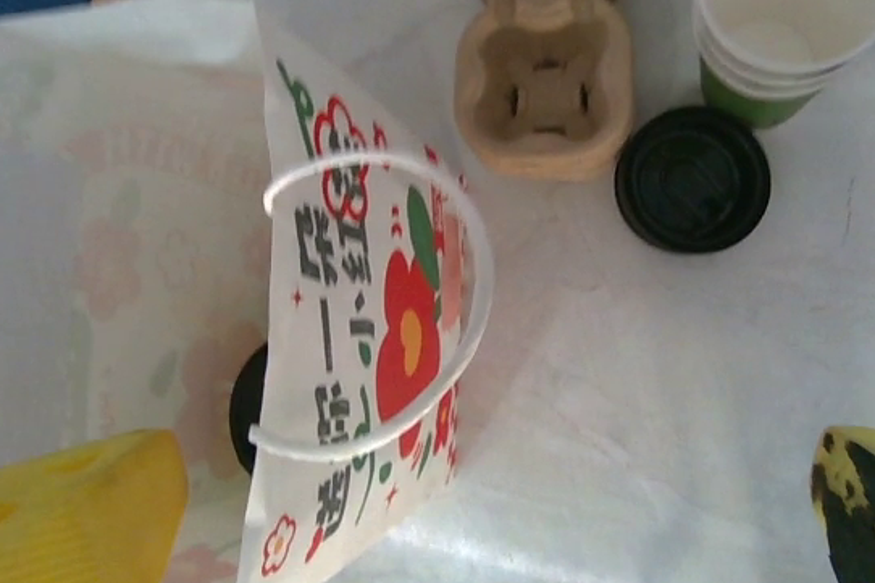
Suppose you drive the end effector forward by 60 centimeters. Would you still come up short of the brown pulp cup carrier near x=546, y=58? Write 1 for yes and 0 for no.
0

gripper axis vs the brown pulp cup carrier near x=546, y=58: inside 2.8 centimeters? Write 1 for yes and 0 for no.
0

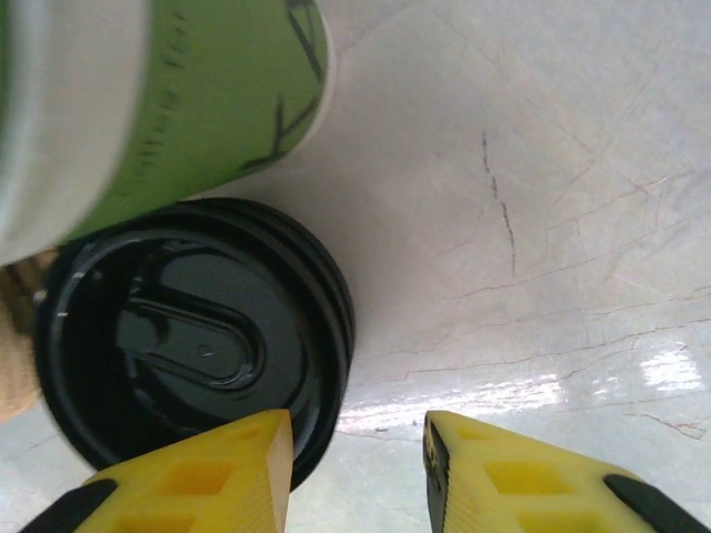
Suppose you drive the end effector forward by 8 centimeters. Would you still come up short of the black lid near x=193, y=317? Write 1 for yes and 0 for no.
0

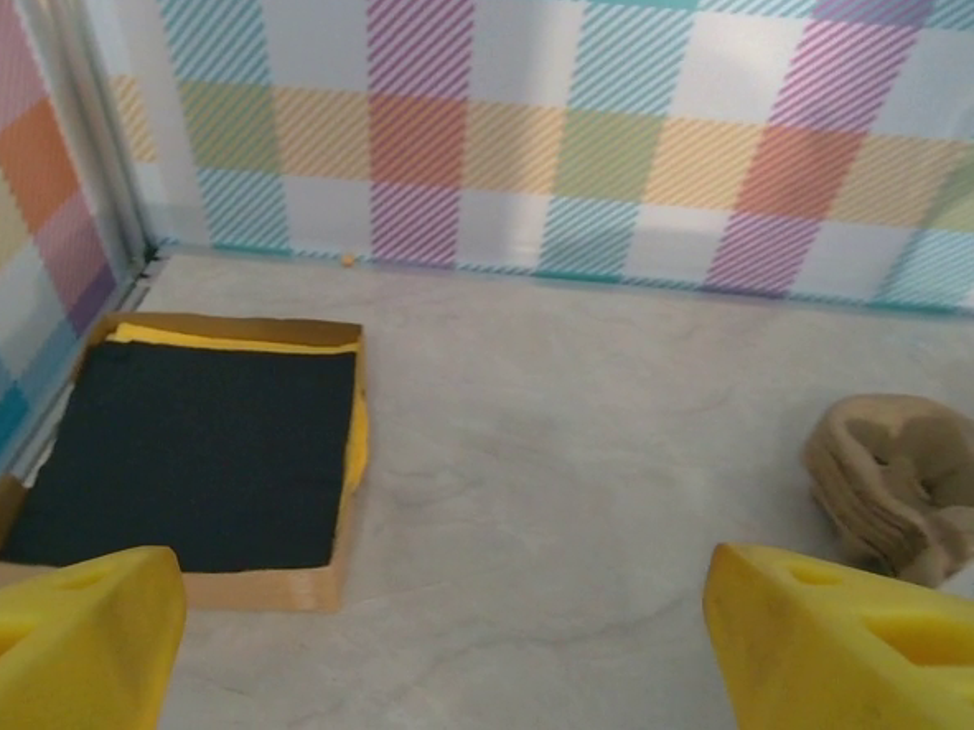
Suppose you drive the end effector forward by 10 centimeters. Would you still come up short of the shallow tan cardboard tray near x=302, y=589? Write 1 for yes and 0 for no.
1

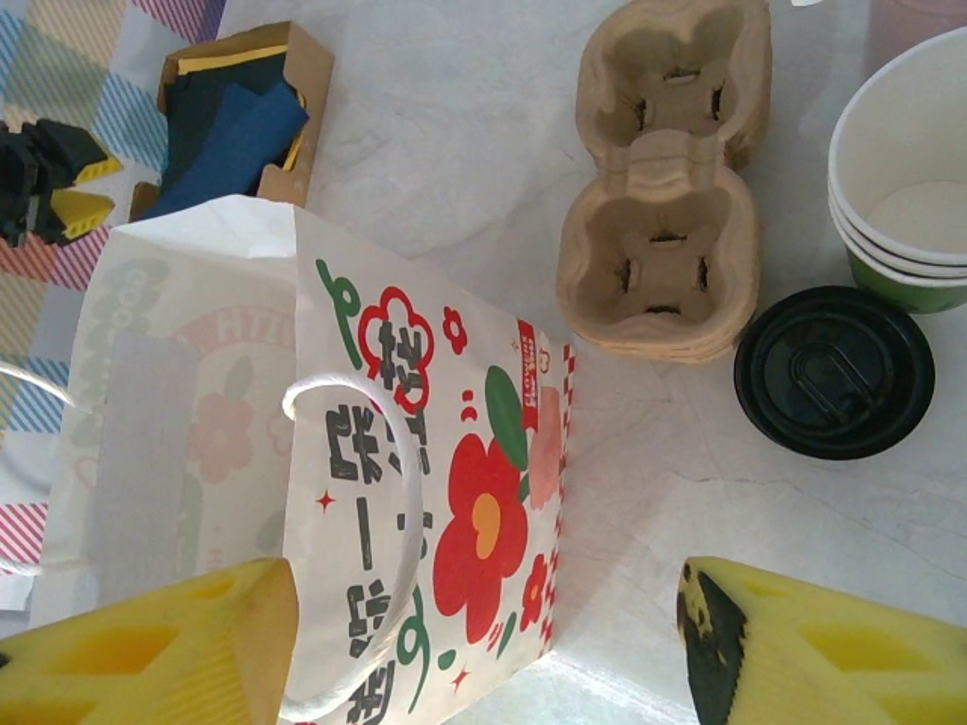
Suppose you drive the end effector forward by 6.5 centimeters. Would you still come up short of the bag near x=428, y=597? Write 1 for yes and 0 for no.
1

